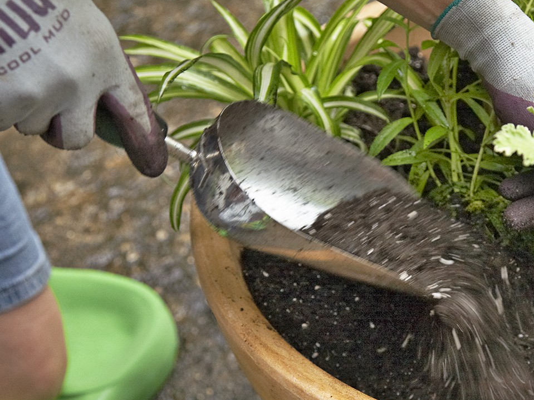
Input: What would you say the width of the metal trowel located at <284, 186> is?
A) 6.0cm B) 9.3cm
Output: B
